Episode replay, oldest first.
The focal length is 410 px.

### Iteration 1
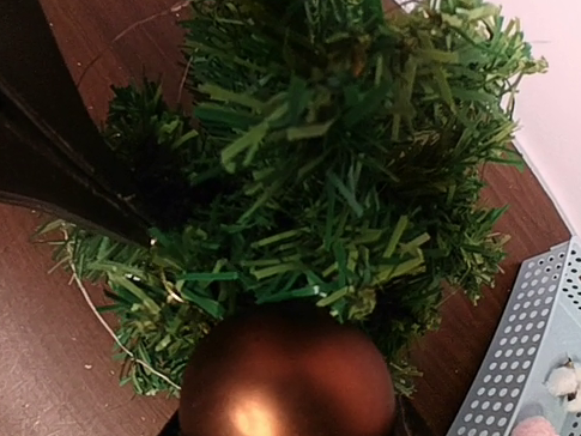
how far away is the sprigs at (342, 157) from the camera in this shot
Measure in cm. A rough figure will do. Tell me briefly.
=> 8 cm.
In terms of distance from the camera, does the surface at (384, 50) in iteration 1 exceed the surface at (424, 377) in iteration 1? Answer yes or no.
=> no

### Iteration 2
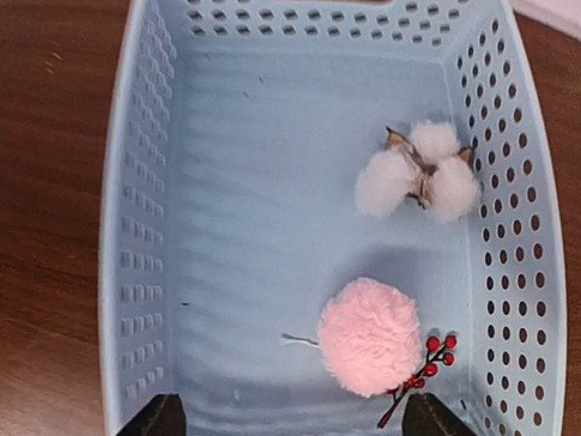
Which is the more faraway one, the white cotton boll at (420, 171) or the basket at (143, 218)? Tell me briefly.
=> Farther: the white cotton boll
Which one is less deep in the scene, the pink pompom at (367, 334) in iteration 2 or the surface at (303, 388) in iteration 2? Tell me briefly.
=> The pink pompom at (367, 334) in iteration 2.
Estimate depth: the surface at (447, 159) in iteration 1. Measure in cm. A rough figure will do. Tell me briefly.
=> Close to 10 cm.
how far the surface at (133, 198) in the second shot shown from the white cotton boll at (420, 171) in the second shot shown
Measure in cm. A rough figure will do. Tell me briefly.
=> Around 15 cm, point to point.
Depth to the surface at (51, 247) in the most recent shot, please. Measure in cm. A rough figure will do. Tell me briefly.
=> 23 cm or so.
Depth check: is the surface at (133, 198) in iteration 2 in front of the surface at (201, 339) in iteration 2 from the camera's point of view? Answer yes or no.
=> yes
